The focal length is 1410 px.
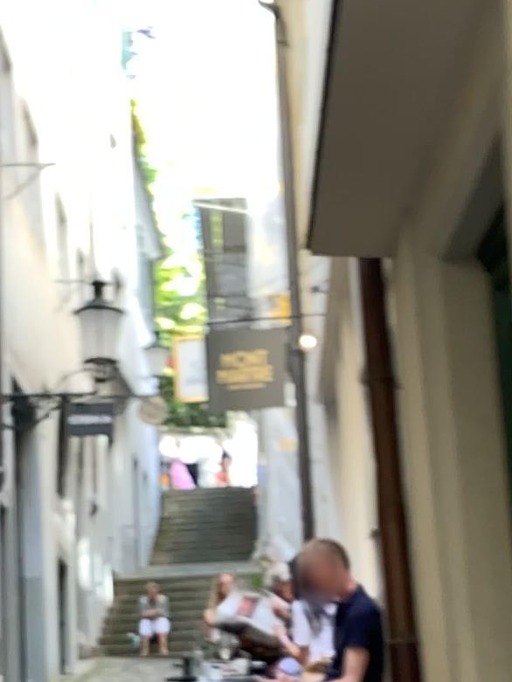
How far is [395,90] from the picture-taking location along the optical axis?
3436 mm

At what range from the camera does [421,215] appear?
419 cm

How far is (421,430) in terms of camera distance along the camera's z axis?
13.2 feet

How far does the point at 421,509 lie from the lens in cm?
398

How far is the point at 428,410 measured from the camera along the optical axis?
13.1ft
